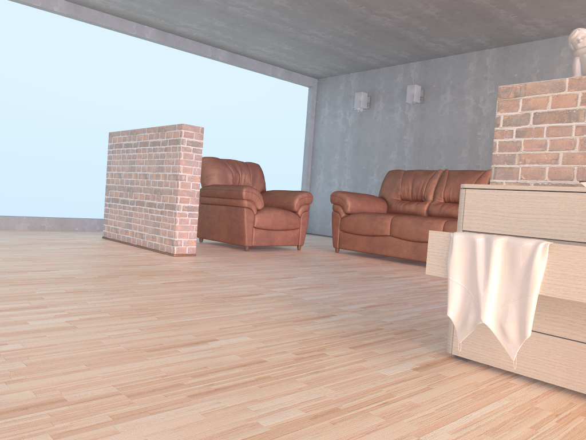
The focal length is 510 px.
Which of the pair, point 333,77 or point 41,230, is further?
point 333,77

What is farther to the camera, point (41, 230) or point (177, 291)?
point (41, 230)

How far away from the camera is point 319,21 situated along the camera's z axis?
550 centimetres

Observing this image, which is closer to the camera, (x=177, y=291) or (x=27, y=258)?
(x=177, y=291)

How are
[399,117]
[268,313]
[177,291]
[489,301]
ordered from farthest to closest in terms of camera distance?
[399,117]
[177,291]
[268,313]
[489,301]

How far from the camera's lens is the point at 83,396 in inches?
48.4

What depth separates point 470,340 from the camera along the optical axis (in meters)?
1.72

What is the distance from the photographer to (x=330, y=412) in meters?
1.25

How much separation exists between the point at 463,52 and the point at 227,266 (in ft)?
14.1

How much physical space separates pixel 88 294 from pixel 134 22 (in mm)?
4547

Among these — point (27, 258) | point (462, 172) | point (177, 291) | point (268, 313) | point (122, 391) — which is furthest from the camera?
point (462, 172)

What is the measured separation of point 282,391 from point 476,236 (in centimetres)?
70

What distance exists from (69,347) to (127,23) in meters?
5.23

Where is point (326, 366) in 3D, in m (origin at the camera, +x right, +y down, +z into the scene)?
(0.10, 0.46, 1.59)

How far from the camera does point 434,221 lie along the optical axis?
4.52 metres

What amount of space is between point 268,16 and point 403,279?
3.35 metres

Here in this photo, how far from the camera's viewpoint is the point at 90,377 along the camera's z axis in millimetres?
1356

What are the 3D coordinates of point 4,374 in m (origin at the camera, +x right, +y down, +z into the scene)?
(-0.76, 0.41, 1.33)

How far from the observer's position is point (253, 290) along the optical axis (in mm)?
2824

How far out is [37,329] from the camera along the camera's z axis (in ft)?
5.78

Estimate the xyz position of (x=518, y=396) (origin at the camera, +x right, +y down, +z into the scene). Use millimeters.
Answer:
(646, 505, 1455)

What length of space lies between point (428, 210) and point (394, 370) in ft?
12.6

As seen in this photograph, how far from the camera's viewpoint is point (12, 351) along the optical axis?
4.98 ft
